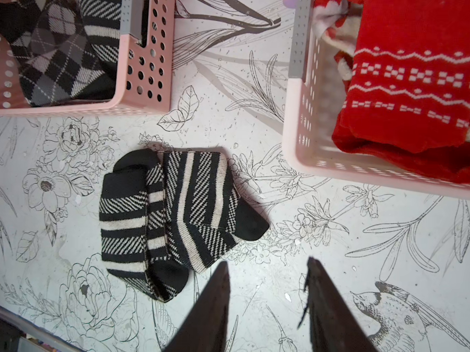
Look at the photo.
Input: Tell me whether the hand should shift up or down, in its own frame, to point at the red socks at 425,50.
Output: up
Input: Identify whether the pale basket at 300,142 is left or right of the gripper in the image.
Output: right
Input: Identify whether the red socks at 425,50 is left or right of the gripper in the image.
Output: right
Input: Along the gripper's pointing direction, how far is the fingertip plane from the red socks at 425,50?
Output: 0.103 m
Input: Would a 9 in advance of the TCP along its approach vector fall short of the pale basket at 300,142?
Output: no
